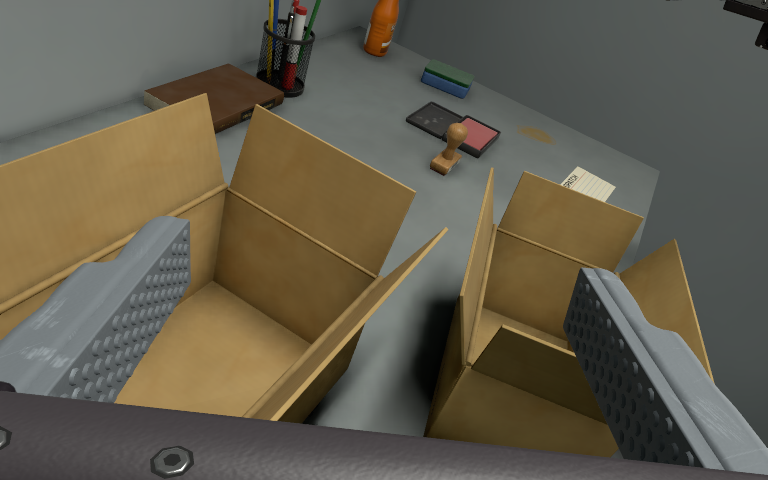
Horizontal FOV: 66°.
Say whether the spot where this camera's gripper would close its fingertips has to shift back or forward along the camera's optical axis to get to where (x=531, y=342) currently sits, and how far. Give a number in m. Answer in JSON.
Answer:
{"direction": "forward", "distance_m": 0.250}

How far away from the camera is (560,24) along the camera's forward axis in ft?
4.507

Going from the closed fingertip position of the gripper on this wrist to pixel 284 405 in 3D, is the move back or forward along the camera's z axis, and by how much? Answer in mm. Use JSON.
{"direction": "forward", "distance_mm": 124}

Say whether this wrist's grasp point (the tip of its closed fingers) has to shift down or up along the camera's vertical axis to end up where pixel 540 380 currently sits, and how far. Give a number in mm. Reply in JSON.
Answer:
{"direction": "down", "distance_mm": 96}

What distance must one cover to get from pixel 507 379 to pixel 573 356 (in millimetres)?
66

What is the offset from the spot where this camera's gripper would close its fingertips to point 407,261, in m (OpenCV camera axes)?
(0.018, 0.007, 0.288)

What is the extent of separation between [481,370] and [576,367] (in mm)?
74

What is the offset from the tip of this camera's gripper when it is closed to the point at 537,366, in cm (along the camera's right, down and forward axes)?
(11.2, 8.3, 26.8)

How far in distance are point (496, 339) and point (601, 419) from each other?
11.4cm

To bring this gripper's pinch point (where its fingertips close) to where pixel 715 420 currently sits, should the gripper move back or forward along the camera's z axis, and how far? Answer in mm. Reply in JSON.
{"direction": "back", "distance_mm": 58}

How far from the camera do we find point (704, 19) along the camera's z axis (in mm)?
1239

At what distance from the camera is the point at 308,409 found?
1.656 feet

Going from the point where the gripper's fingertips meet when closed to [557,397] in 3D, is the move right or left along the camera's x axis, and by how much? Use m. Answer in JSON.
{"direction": "right", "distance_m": 0.133}

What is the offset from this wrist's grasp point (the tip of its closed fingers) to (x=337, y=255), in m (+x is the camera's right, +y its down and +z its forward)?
(-0.040, 0.004, 0.343)

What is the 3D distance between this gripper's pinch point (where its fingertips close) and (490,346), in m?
0.288

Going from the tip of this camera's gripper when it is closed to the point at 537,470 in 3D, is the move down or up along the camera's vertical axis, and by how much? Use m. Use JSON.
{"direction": "down", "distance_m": 0.019}

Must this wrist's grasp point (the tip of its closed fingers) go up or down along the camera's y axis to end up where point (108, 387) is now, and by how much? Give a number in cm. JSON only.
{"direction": "down", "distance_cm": 1.9}

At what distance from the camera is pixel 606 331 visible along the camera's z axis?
0.139 meters

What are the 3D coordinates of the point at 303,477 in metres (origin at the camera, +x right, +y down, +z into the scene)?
(-0.009, 0.027, 0.068)

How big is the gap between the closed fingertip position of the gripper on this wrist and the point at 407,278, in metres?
0.538
